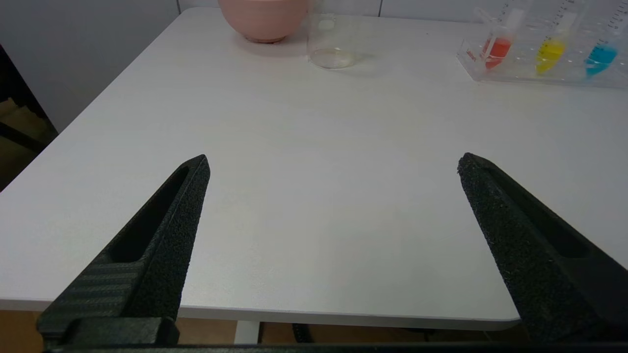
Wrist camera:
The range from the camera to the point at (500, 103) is 405 millimeters.
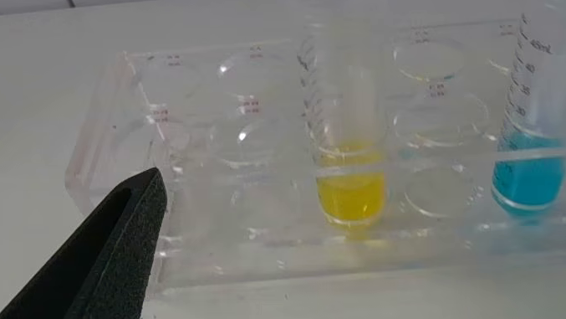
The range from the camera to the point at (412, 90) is 324 millimeters.
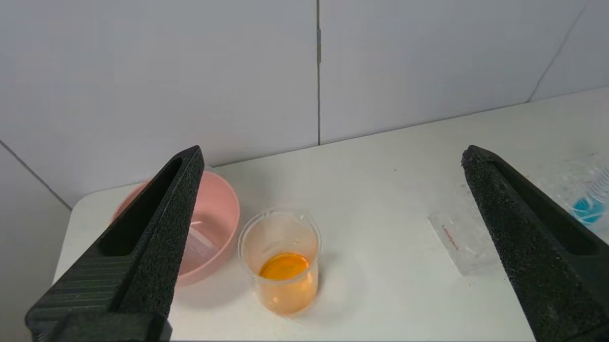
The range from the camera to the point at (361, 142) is 551 millimeters.
